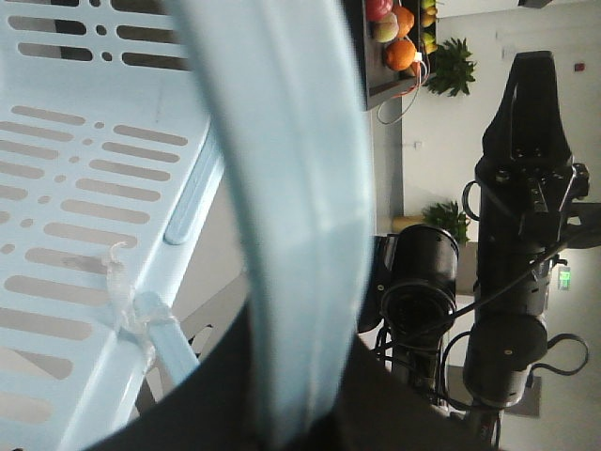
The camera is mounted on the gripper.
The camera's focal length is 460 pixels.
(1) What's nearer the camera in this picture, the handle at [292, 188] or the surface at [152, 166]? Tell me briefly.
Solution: Looks like the handle at [292, 188].
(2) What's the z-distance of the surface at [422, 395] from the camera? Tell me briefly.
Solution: Close to 450 millimeters.
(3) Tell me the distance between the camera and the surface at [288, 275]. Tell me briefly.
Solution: Close to 64 millimeters.
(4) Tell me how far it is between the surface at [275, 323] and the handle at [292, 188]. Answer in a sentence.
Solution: It comes to 30 millimeters.
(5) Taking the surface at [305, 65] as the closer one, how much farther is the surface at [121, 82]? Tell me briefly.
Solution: 247 millimeters farther.
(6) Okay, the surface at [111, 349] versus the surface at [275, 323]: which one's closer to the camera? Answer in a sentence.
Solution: I'd say the surface at [275, 323].
